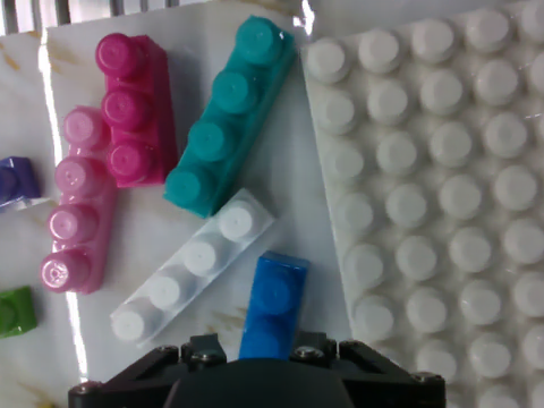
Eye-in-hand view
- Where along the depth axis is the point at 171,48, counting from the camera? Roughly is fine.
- 0.36 m.
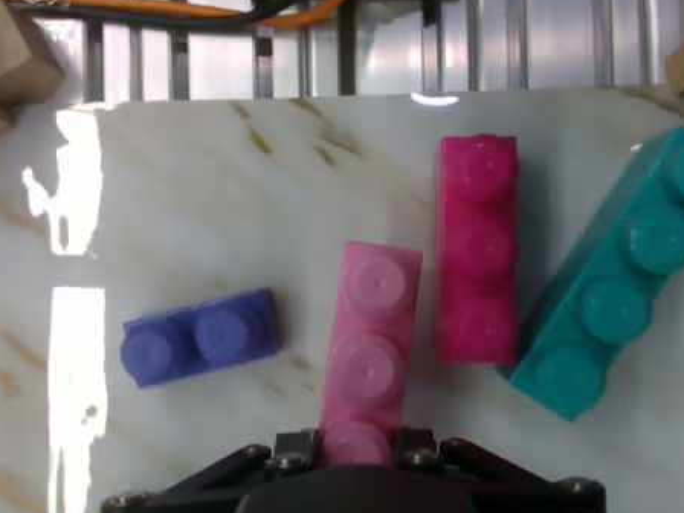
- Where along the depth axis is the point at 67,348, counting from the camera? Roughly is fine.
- 0.33 m.
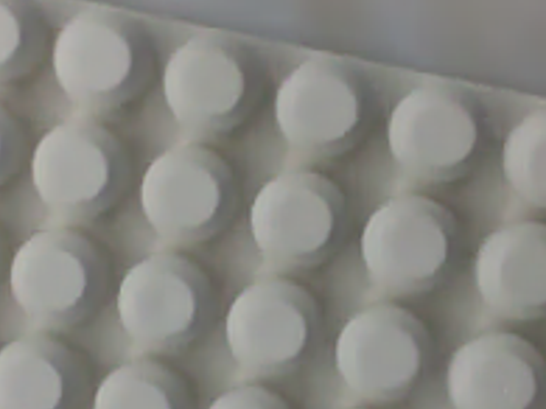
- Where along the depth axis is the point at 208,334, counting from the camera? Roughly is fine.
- 0.36 m.
